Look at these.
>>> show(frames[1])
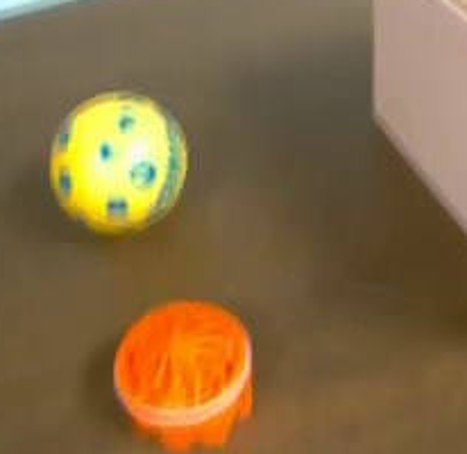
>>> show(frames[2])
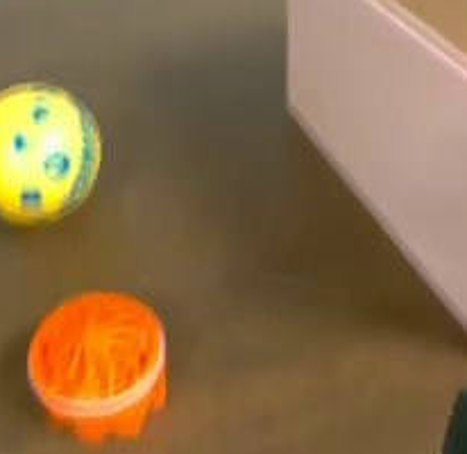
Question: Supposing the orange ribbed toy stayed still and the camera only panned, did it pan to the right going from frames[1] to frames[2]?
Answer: Yes.

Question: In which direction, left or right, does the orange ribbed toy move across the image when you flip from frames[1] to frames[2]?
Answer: Left.

